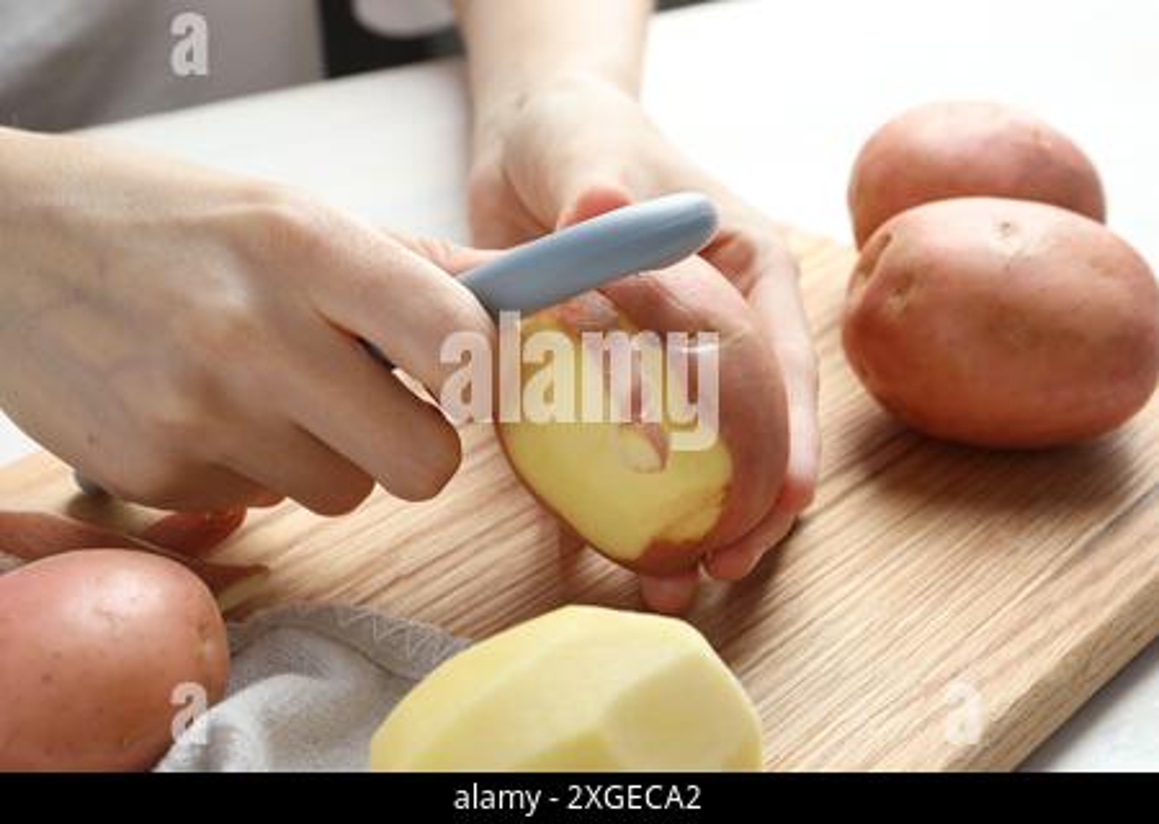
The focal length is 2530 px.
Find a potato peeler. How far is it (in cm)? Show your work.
Position in the image: (580, 261)
Opposite edges: (75, 477), (714, 209)
Size in pixels = √((714 − 75)² + (477 − 209)²) = 693 px
True size ≈ 17.0 cm
Depth = focal length × true size / size in pixels = 2530 × 17.0 / 693 = 62.1 cm
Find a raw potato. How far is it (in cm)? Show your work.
Position in the image: (578, 701)
Opposite edges: (377, 732), (743, 691)
Size in pixels = √((743 − 377)² + (732 − 691)²) = 368 px
True size ≈ 8.3 cm
Depth = focal length × true size / size in pixels = 2530 × 8.3 / 368 = 57.1 cm
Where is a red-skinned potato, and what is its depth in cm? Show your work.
Position in the image: (640, 454)
Opposite edges: (629, 567), (699, 258)
Size in pixels = √((699 − 629)² + (567 − 258)²) = 317 px
True size ≈ 8.2 cm
Depth = focal length × true size / size in pixels = 2530 × 8.2 / 317 = 65.4 cm
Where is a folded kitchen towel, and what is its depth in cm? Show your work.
Position in the image: (310, 691)
Opposite edges: (158, 766), (439, 629)
Size in pixels = √((439 − 158)² + (766 − 629)²) = 313 px
True size ≈ 7.8 cm
Depth = focal length × true size / size in pixels = 2530 × 7.8 / 313 = 63.0 cm
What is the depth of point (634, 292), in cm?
65.5
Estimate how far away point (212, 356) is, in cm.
64.4
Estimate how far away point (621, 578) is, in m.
0.697
